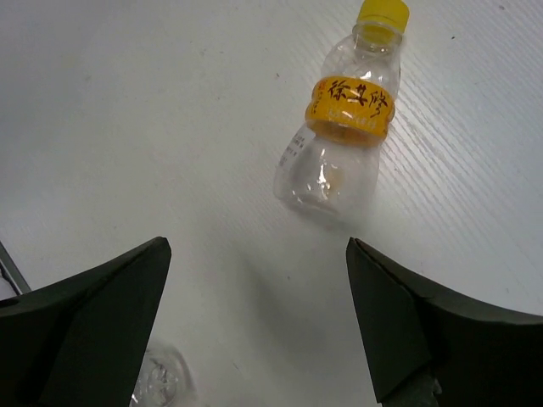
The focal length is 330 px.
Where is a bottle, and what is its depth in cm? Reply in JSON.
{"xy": [327, 173], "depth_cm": 26.0}
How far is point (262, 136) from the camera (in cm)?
27.2
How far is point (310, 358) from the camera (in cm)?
27.6
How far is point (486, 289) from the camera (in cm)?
23.6
